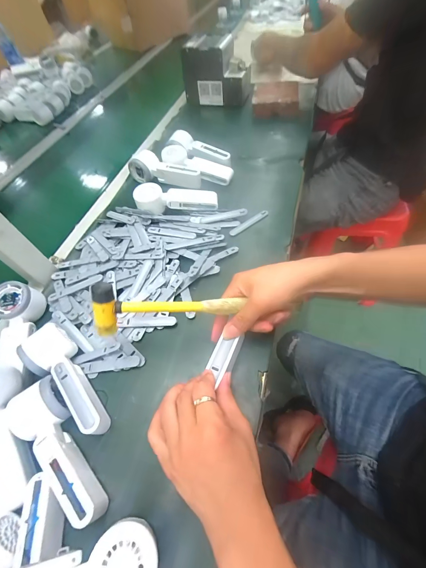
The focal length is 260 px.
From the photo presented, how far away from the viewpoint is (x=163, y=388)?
1.197 ft

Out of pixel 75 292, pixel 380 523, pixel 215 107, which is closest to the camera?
pixel 380 523

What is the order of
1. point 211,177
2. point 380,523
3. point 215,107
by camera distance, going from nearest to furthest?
point 380,523 < point 211,177 < point 215,107

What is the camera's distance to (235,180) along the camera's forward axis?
0.574m

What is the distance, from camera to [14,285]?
1.298ft

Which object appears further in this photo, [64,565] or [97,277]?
[97,277]

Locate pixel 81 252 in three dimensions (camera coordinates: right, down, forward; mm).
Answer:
(-255, -61, 496)

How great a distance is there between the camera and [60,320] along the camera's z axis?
15.54 inches

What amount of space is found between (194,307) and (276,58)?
3.202ft

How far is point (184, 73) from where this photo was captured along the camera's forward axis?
0.778m

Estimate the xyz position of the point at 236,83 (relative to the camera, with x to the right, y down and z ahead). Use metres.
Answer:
(0.069, -0.592, 0.759)

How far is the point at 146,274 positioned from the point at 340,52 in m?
0.757

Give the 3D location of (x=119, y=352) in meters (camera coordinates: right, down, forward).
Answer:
(-0.137, 0.100, 0.375)

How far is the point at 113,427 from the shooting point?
1.077 ft

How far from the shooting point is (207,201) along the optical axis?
0.531m

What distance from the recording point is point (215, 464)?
0.220m

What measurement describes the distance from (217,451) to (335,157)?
2.923ft

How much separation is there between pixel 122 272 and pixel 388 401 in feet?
1.704

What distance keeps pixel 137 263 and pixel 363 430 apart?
48.5 centimetres

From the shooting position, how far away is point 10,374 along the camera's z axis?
33.7 centimetres

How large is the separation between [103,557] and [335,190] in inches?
35.60

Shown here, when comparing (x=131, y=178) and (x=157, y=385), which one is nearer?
(x=157, y=385)

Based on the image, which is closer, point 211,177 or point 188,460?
point 188,460
